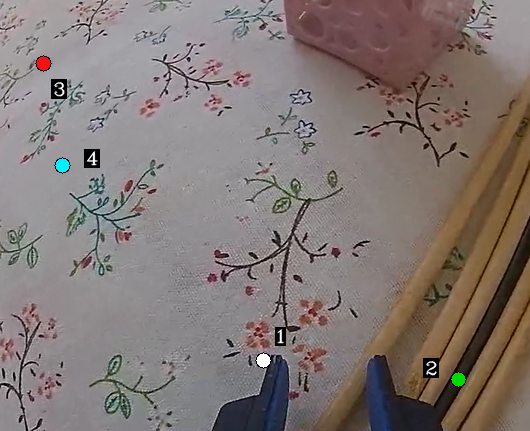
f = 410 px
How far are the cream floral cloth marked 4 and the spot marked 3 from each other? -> 9.6 cm.
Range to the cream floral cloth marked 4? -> 18.1 cm.
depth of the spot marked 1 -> 13.0 cm.
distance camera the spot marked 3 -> 22.4 cm.
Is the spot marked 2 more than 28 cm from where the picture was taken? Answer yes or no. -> No.
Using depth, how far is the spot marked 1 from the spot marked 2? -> 6.5 cm.
